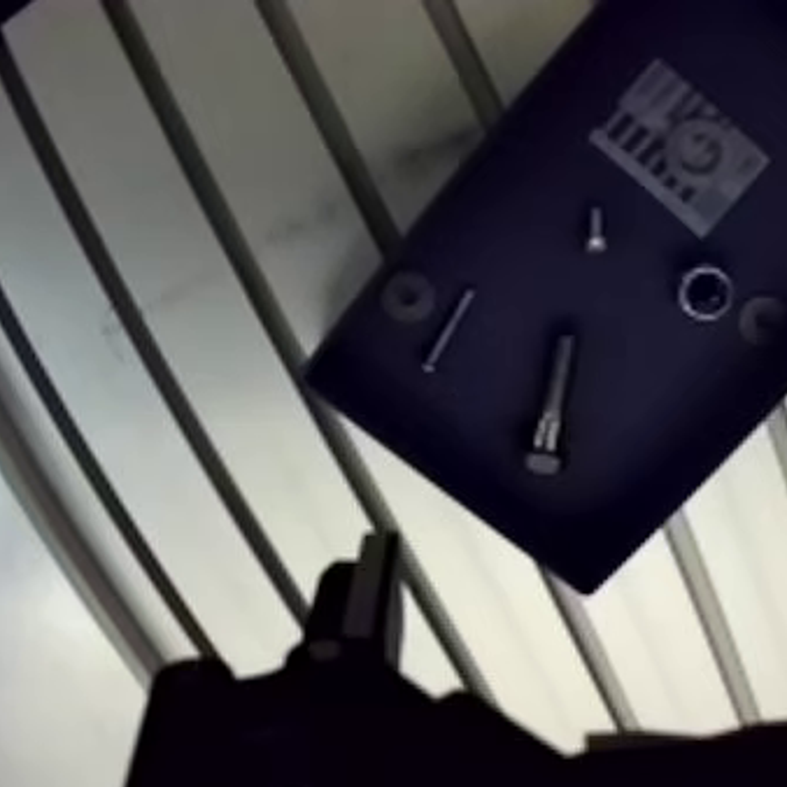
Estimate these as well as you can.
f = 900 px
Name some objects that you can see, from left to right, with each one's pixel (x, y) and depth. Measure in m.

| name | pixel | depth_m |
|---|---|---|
| gray washer | [406, 296] | 0.298 |
| metal bolt | [543, 457] | 0.297 |
| gray washer | [760, 320] | 0.291 |

